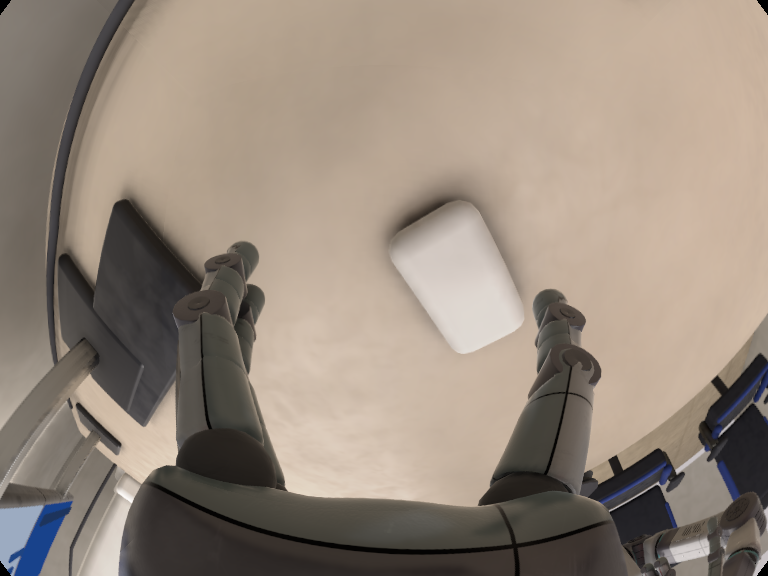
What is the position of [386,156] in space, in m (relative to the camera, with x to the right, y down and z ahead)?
(0.002, -0.084, 0.168)

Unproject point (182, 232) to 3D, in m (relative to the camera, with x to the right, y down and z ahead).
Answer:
(-0.175, -0.048, 0.201)

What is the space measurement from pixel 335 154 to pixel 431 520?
0.188 meters

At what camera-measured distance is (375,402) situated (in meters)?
0.277

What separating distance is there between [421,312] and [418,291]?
4.3cm

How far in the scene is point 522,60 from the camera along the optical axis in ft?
0.418

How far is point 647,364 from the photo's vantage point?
0.787 feet

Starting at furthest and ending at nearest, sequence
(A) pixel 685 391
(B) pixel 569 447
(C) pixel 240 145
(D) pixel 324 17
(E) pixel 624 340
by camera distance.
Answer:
(A) pixel 685 391 → (E) pixel 624 340 → (C) pixel 240 145 → (D) pixel 324 17 → (B) pixel 569 447

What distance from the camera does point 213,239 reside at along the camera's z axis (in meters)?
0.203

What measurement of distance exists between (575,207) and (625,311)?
13.2 cm

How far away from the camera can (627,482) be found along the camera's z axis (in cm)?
87.0

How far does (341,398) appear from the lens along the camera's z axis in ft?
0.912

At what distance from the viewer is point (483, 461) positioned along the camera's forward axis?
33.4cm

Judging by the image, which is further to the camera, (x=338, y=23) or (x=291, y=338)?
(x=291, y=338)

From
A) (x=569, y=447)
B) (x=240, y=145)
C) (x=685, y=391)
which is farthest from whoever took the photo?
(x=685, y=391)

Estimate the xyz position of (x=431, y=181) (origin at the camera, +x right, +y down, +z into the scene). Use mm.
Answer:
(31, -69, 174)

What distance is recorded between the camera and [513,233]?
0.186m

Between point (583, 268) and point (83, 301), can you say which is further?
point (83, 301)

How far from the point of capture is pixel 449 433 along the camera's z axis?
299 mm

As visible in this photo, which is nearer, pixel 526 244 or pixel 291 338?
pixel 526 244

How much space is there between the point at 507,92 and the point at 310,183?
14.6 cm

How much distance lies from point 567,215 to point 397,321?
15.7cm

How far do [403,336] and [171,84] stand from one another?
0.291 m
